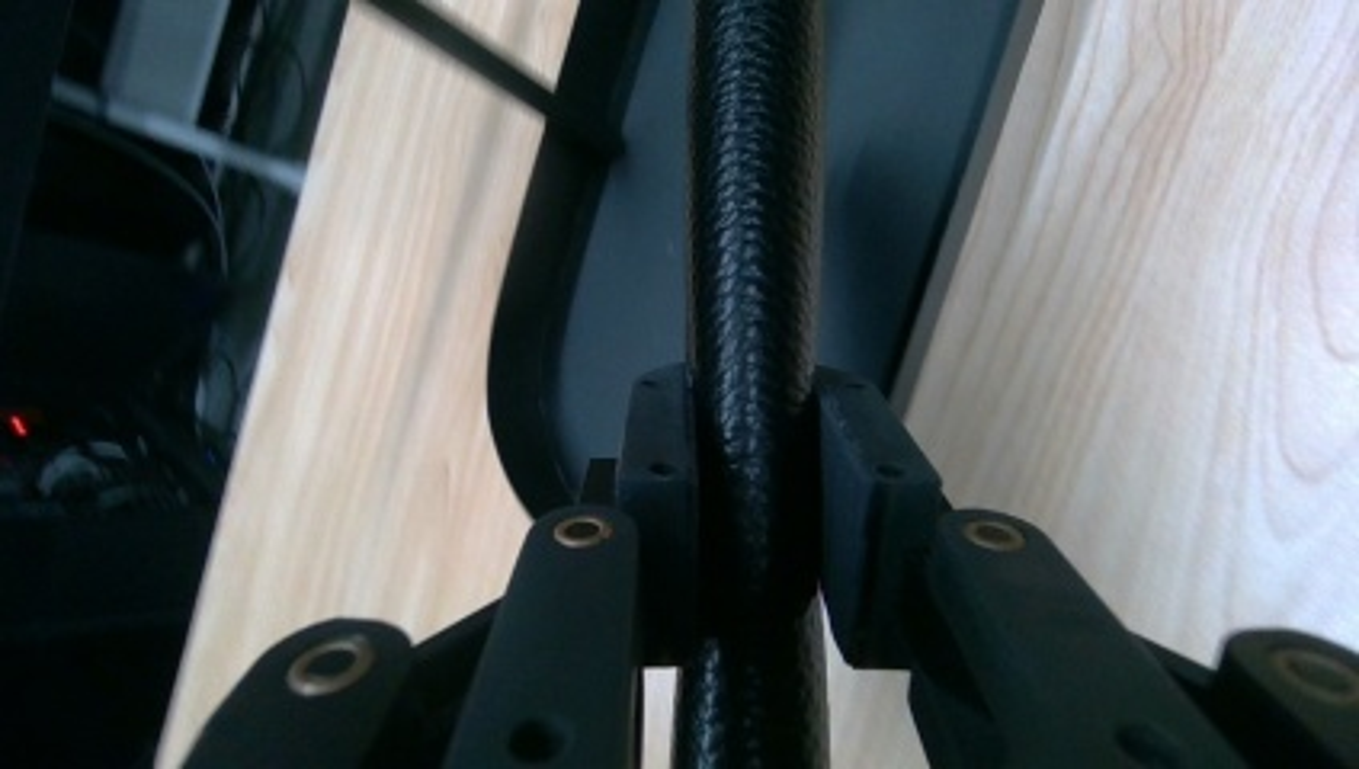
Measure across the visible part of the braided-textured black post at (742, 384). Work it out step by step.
Actual size ≈ 1.6 cm
Endpoints: (693, 384), (809, 384)
Size in the image = 809 − 693 = 116 px
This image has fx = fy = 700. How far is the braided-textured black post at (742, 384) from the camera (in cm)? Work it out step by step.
Distance from the camera = focal length × actual size ÷ size in the image = 700 × 1.6 ÷ 116 = 9.7 cm
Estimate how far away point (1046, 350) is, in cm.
19.7
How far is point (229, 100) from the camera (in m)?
1.608
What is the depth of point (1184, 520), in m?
0.177
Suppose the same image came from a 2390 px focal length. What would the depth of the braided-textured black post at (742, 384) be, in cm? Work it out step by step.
Distance from the camera = focal length × actual size ÷ size in the image = 2390 × 1.6 ÷ 116 = 33.0 cm
